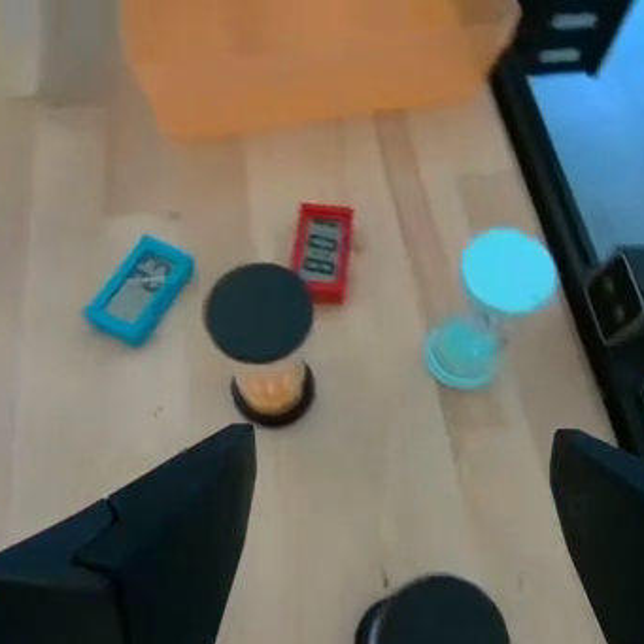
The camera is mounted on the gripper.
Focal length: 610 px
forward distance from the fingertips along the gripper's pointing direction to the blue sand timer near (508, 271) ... 174 mm.
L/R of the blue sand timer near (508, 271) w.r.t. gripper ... Right.
